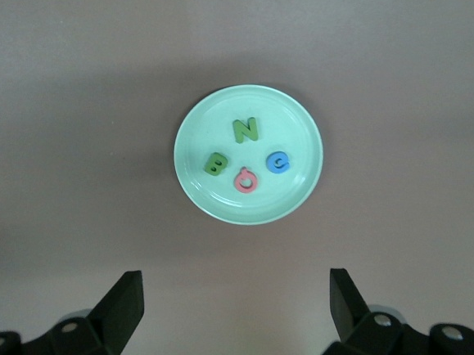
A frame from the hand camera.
The gripper's vertical error to the small green letter seen at <241, 130>, expressed in its own frame, is 6.8 centimeters up.
From the lens, the small green letter seen at <241, 130> is about 42.6 centimeters away.
